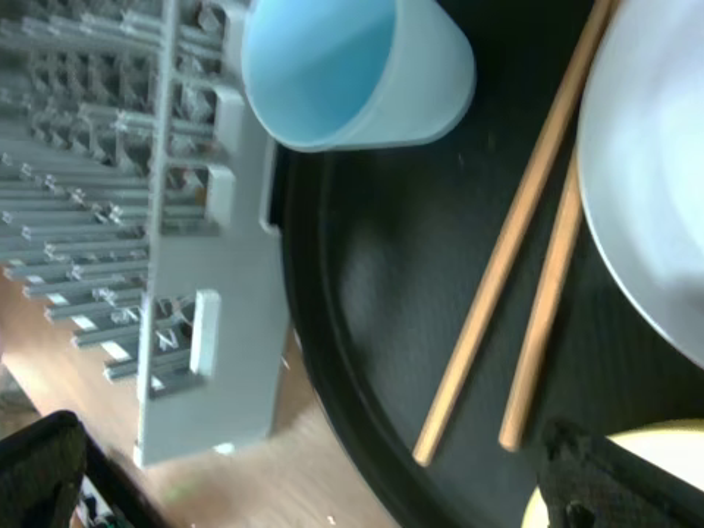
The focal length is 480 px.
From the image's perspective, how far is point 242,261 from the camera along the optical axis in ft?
0.91

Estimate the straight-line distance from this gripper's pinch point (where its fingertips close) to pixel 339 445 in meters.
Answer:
0.20

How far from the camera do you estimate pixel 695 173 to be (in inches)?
7.15

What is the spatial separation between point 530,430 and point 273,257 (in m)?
0.17

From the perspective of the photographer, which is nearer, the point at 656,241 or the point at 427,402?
the point at 656,241

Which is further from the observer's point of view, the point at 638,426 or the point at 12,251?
the point at 12,251

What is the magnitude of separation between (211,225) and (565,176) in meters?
0.18

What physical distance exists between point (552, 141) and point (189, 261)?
18.4 centimetres

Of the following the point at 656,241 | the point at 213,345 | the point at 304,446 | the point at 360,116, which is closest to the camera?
the point at 360,116

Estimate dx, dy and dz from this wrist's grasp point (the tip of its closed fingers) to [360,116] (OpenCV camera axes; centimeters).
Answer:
(1.2, -8.6, 7.2)

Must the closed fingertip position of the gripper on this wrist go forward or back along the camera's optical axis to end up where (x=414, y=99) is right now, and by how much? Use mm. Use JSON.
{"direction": "forward", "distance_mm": 87}

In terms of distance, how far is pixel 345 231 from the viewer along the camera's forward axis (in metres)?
0.28

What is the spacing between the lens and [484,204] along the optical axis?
9.09 inches

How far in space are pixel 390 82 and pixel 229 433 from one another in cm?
25.1

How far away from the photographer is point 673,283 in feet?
0.60

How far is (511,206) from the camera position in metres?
0.22

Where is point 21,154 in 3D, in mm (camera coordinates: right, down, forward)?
(-325, -108, 437)

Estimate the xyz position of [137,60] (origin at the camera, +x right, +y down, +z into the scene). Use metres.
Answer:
(-0.182, -0.172, 0.386)

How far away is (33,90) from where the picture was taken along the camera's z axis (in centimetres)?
52.5

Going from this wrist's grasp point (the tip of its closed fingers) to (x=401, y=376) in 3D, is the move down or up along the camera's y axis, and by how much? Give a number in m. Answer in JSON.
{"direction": "down", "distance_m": 0.028}

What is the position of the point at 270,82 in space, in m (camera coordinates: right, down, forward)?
(-0.035, -0.077, 0.198)

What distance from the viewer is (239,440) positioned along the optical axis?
1.066 ft

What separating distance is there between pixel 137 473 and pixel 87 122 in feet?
1.20

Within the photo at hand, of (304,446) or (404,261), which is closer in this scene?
(404,261)

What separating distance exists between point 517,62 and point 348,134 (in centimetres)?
9.5

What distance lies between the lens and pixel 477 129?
23.0cm

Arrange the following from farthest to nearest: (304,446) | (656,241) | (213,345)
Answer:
1. (304,446)
2. (213,345)
3. (656,241)
